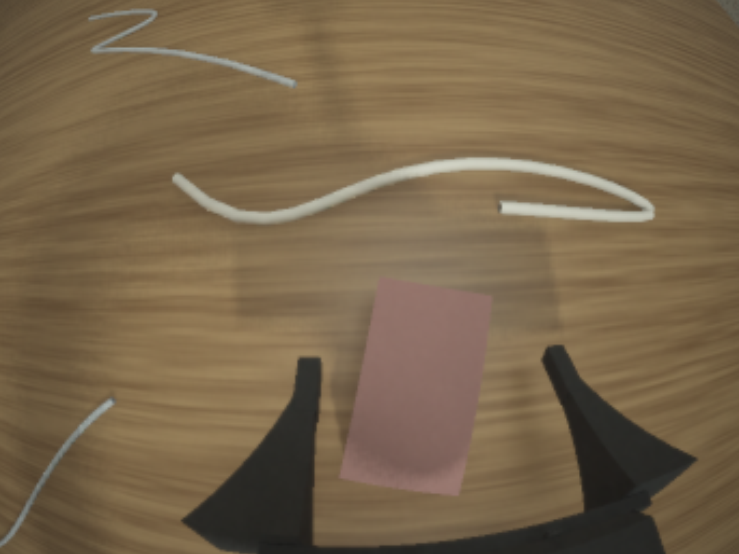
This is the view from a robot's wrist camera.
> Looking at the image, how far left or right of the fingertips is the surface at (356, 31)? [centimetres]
3.0 cm left
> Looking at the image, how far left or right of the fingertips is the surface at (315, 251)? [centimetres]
5.2 cm left
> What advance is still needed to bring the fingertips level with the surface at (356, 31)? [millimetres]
201 mm
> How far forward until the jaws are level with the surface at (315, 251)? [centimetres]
6.6 cm
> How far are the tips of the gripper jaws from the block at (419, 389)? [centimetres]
1.3 cm
